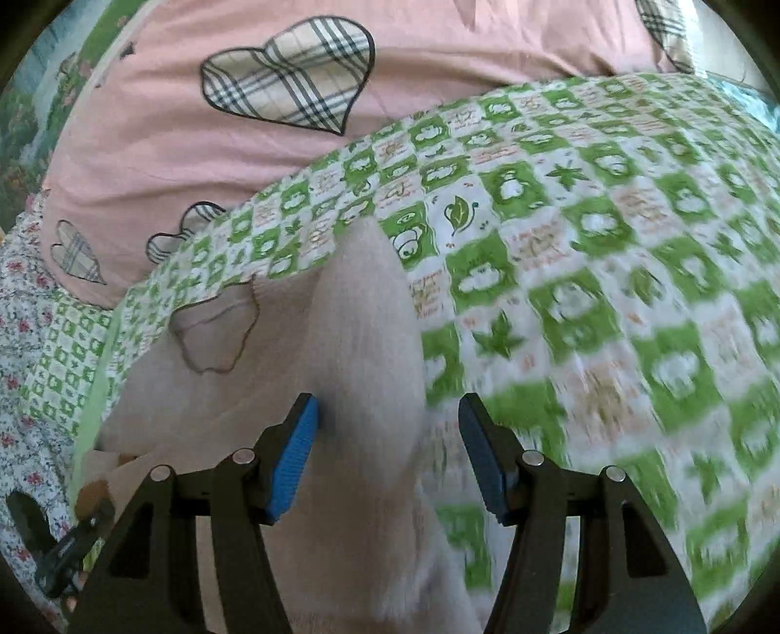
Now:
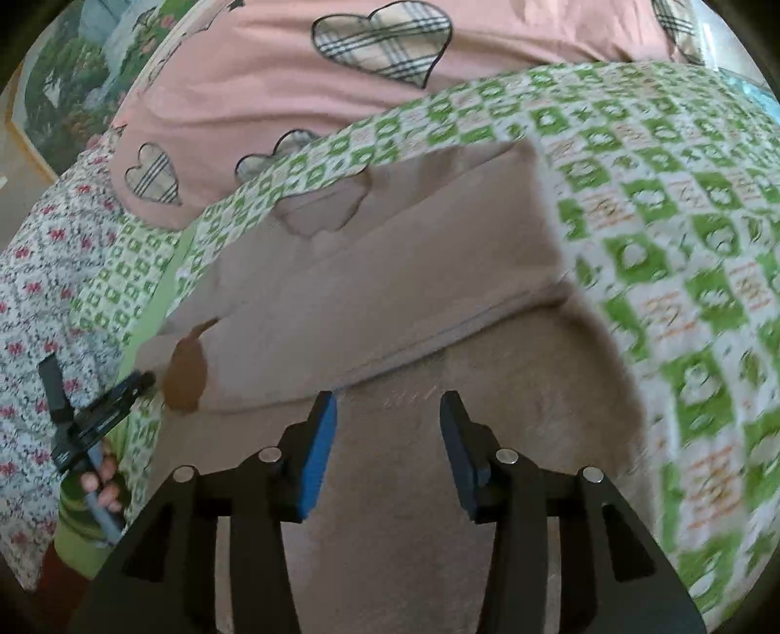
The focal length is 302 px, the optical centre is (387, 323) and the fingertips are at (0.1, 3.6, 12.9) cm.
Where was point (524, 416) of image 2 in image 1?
out of view
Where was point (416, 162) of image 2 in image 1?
[315, 271]
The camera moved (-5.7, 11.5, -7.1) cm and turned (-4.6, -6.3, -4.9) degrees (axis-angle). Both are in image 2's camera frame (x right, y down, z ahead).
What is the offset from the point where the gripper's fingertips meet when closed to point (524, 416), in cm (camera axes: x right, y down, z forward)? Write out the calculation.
In image 1: out of view, so can't triangulate
Estimated depth ≈ 12.7 cm
Right of the camera ≈ 6.4 cm
Down from the camera ≈ 4.4 cm
From the fingertips = (right, down, depth) - fingertips = (6.4, 4.4, 12.7) - (0.1, 3.6, 12.9) = (6.3, 0.8, -0.2) cm
Between the fingers? no
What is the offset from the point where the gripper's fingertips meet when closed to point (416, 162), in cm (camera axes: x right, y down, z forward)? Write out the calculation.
In image 1: (315, 271)
Lens distortion: too large to triangulate
Estimated depth ≈ 29.3 cm
Right of the camera ≈ 3.1 cm
Down from the camera ≈ -17.3 cm
From the fingertips = (right, down, depth) - fingertips = (3.1, -17.3, 29.3) - (0.1, 3.6, 12.9) = (3.0, -20.9, 16.4) cm
Between the fingers? no
